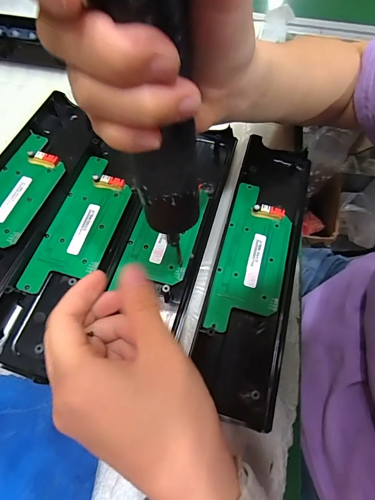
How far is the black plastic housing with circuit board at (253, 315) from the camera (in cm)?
27.6
